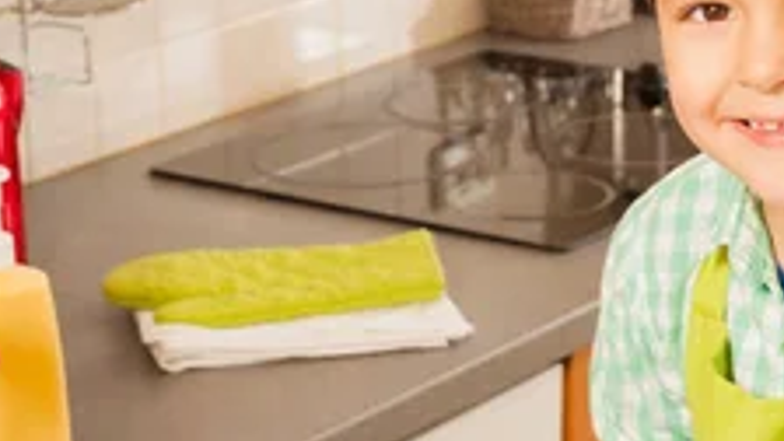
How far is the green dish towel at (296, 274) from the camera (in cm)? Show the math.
Edge pixels: (106, 298), (444, 270)
Actual span ~ 29.0 cm
Span in pixels = sqrt((444 - 106)**2 + (298 - 270)**2) = 339 px
Focal length ~ 2840 px
Depth = focal length * actual span / span in pixels = 2840 * 29.0 / 339 = 242.9 cm
